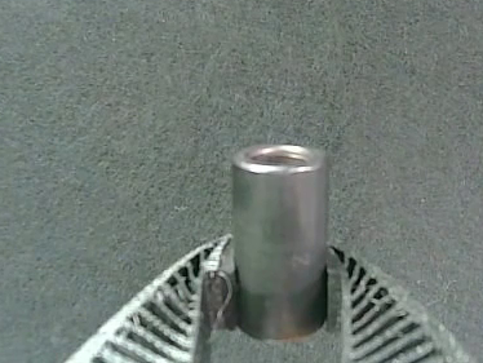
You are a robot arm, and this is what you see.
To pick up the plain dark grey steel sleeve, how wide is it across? 0.019 metres.
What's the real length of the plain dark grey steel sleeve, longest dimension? 0.040 metres.
